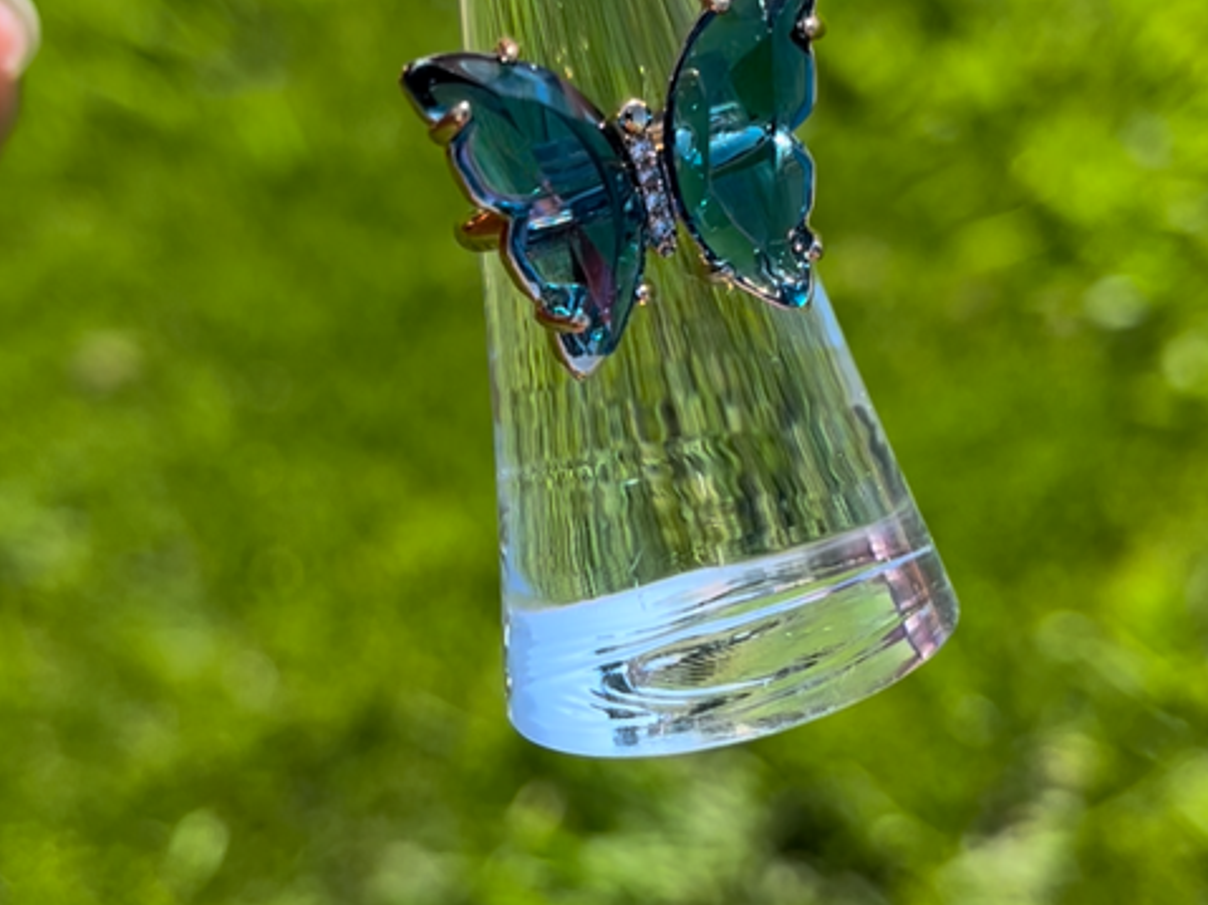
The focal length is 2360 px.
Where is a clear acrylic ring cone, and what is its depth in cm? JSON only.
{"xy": [707, 389], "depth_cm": 12.8}
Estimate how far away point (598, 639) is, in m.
0.124
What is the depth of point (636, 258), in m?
0.124
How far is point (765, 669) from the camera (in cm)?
12.3
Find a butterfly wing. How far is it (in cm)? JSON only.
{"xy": [750, 132], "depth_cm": 12.6}
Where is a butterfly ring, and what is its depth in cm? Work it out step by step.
Location: (641, 160)
Edge pixels: (460, 230), (813, 99)
Size in the image = sqrt((813 - 460)^2 + (230 - 99)^2) = 377 px
True size: about 2.0 cm
Depth = focal length * true size / size in the image = 2360 * 2.0 / 377 = 12.5 cm
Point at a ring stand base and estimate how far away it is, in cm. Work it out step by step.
Location: (730, 644)
Edge pixels: (513, 699), (952, 593)
Size in the image = sqrt((952 - 513)^2 + (699 - 593)^2) = 452 px
True size: about 2.4 cm
Depth = focal length * true size / size in the image = 2360 * 2.4 / 452 = 12.5 cm
